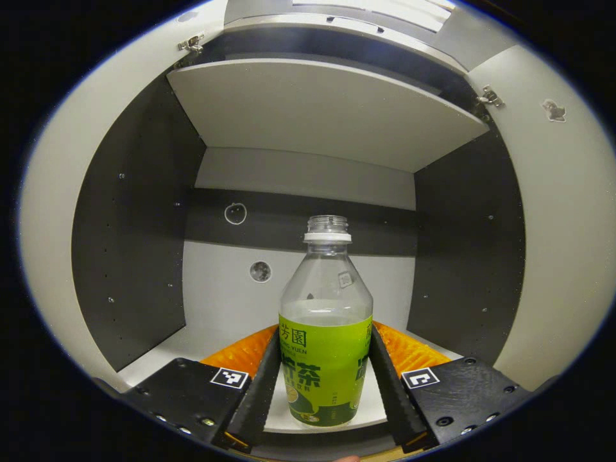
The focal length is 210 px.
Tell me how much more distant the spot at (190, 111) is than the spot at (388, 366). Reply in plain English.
0.159 m farther.
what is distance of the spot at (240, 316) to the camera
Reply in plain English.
0.341 m.
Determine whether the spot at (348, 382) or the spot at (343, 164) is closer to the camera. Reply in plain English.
The spot at (348, 382) is closest.
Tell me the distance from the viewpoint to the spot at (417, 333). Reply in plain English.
It's about 0.333 m away.
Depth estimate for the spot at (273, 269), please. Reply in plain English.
I'd estimate 0.352 m.
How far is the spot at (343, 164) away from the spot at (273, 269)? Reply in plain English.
It's about 0.261 m.
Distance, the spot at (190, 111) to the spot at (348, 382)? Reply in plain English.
About 0.416 m apart.
